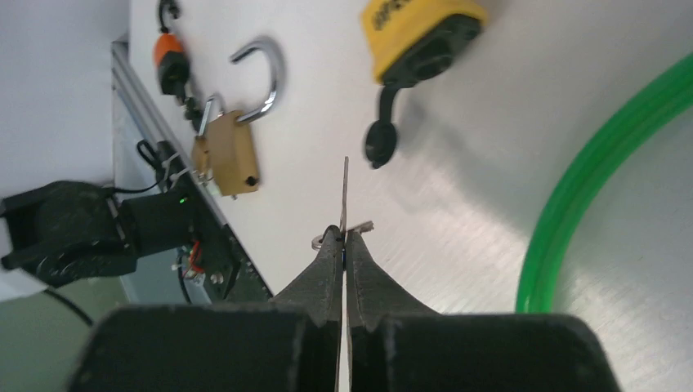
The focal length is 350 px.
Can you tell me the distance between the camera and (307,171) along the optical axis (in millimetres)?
245

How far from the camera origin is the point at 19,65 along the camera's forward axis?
0.465 m

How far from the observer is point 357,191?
0.702 feet

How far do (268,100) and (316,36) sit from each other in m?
0.062

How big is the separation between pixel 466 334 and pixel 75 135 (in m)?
0.716

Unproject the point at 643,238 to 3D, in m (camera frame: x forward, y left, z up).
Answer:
(0.120, -0.101, -0.015)

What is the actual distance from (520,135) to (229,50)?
24.3 cm

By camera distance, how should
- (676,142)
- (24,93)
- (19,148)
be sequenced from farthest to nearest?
(19,148) → (24,93) → (676,142)

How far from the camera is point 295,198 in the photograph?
26.0 cm

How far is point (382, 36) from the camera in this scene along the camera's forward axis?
14.8cm

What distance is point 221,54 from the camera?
0.979 ft

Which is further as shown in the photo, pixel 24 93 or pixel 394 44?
pixel 24 93

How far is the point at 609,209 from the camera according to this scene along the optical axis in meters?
0.126

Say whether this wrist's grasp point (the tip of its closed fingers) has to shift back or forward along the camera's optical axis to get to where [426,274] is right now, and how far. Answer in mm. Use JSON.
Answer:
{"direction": "forward", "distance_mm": 40}

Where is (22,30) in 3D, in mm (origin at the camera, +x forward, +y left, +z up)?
(443, 413, 209)

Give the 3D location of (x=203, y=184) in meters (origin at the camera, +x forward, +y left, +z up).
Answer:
(0.369, 0.154, 0.013)

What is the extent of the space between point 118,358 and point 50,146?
70.7cm

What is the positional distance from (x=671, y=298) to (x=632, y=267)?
0.54 inches

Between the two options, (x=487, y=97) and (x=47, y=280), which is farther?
(x=47, y=280)

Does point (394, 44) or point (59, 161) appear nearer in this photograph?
point (394, 44)

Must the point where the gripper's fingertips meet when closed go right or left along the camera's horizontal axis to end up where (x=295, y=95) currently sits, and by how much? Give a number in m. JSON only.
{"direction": "left", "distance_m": 0.035}

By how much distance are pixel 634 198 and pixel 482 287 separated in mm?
73

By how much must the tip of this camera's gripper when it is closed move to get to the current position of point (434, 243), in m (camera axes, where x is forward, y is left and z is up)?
(0.032, -0.045, -0.008)

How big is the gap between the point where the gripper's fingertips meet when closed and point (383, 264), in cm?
6.8

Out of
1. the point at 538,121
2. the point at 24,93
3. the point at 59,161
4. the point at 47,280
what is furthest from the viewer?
the point at 59,161

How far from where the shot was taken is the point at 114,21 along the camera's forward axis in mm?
492

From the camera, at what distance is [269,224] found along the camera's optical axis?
0.294 meters
